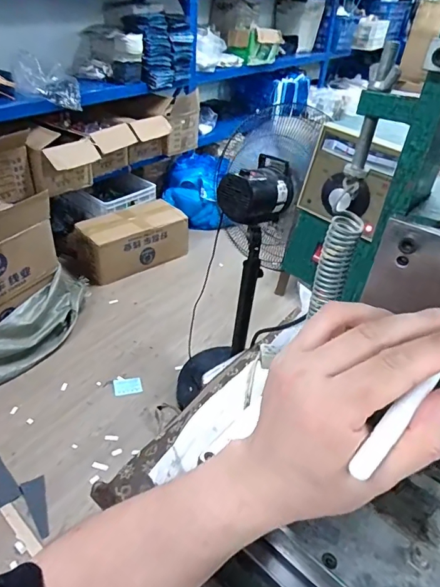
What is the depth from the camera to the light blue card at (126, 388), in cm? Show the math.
Edges: (113, 387), (142, 384)
Real size across the line of sight: about 11.2 cm
Size in pixels = sqrt((142 - 113)^2 + (387 - 384)^2) = 29 px
Focal length: about 410 px
Depth = focal length * real size / size in pixels = 410 * 11.2 / 29 = 158.3 cm
